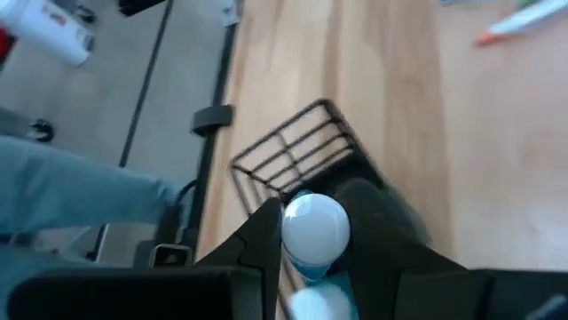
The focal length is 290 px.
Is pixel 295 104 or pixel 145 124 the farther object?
pixel 145 124

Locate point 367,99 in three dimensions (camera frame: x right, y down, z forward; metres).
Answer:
(0.076, -0.056, 0.262)

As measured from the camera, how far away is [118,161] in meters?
1.78

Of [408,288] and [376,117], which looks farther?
[376,117]

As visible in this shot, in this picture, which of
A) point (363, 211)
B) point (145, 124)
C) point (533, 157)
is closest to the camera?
point (363, 211)

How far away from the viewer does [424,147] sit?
227 mm

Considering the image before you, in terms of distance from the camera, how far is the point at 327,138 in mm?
268

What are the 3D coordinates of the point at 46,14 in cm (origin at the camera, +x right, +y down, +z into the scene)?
(-178.4, -109.7, 214.5)

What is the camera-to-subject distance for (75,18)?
240.8 centimetres

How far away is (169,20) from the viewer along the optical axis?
2051 mm

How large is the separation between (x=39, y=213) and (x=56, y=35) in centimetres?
236.1

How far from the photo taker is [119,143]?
1833mm

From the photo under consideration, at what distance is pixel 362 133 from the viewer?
25.4cm

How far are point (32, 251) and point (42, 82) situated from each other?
2438mm

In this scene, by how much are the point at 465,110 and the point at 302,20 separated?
0.673ft

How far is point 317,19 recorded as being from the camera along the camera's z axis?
1.054 ft

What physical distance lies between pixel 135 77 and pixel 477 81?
86.96 inches
